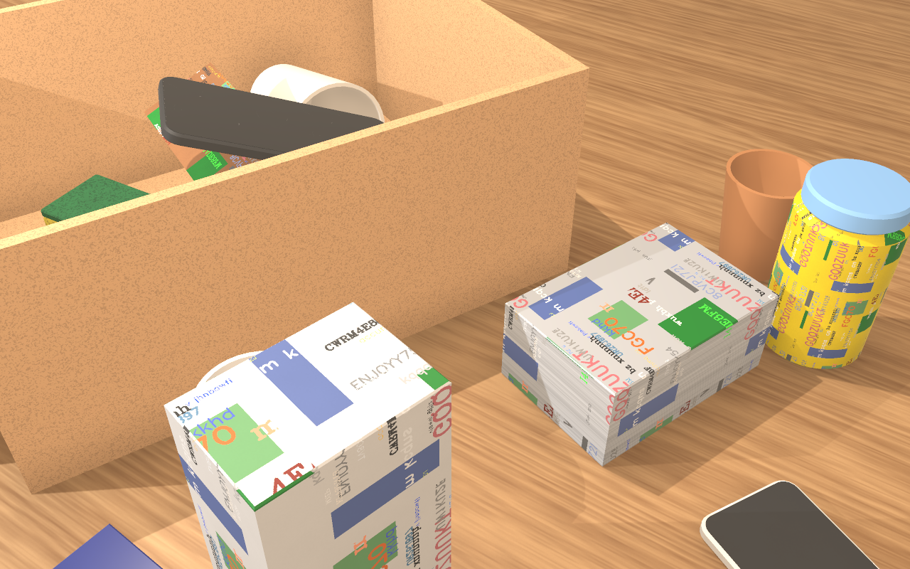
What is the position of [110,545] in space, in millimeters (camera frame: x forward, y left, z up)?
(445, 172, -130)

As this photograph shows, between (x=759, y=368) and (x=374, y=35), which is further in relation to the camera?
(x=374, y=35)

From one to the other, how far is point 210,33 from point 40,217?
207 millimetres

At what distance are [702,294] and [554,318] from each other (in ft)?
0.33

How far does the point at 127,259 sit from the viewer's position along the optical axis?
476mm

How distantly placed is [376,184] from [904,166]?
530 mm

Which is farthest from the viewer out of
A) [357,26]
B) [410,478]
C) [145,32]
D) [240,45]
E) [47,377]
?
[357,26]

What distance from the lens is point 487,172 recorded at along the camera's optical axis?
0.59 m

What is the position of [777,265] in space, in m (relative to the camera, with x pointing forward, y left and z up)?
(0.596, -0.215, 0.013)

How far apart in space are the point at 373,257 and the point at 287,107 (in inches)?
5.07

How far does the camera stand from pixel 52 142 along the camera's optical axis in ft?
2.36

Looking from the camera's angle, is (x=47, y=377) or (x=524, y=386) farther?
(x=524, y=386)

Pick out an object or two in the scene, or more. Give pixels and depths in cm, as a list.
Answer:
- jar (837, 261): 54.9 cm
- phone (246, 120): 57.8 cm

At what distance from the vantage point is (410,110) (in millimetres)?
815

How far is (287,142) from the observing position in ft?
1.89

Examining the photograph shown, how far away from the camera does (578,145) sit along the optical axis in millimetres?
620

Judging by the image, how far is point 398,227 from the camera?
57.0cm

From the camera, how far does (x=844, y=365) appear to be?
1.986ft
